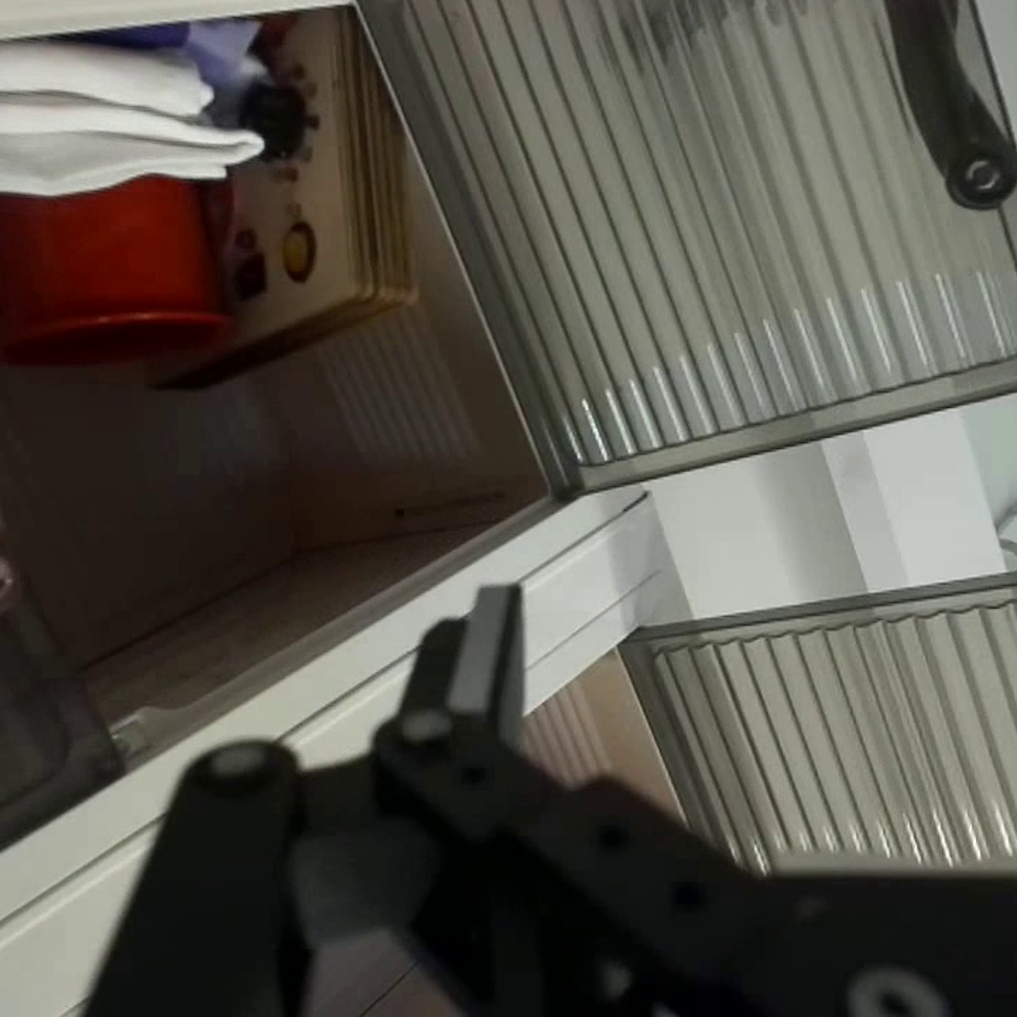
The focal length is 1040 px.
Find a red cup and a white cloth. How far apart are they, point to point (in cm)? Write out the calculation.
Red cup: at (95, 259), depth ~ 37.5 cm
White cloth: at (45, 146), depth ~ 32.6 cm
Gap in the image plane ~ 2.5 cm
Depth gap = 37.5 - 32.6 = 4.9 cm
Straight-line distance = sqrt(gap in the image plane**2 + depth gap**2) = sqrt(2.5**2 + 4.9**2) = 5.5 cm
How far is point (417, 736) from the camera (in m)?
0.11
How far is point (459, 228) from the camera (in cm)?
39.0
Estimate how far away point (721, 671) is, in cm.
41.1
